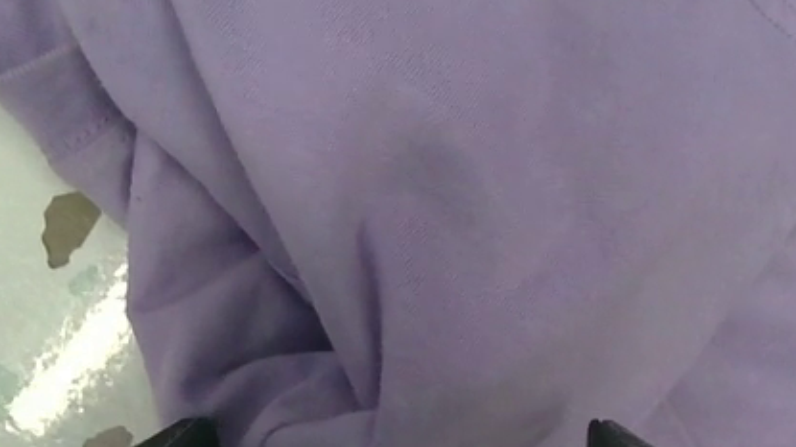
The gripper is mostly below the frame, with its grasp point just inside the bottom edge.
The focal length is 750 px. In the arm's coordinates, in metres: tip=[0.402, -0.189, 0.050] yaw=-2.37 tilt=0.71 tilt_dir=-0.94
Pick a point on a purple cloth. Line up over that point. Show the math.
Purple cloth: pixel (490, 146)
Spot straight below the gripper: (398, 434)
Gap right in the picture ≈ 0.016 m
Gap up in the picture ≈ 0.055 m
Picture right, in the arm's axes = (cos(yaw), sin(yaw)) = (cos(-2.37), sin(-2.37)) = (-0.717, -0.697)
Picture up, in the arm's axes = (-sin(yaw), cos(yaw)) = (0.697, -0.717)
Move = gap right × picture right + gap up × picture up = 0.016 × (-0.717, -0.697) + 0.055 × (0.697, -0.717) = (0.027, -0.051) m
New position = tip + move = (0.402, -0.189) + (0.027, -0.051) = (0.429, -0.240) m
Length of the move = √(0.027² + (-0.051)²) = 0.058 m
Lined up before the move (within 0.02 m)? 0.058 ≥ 0.02, so no
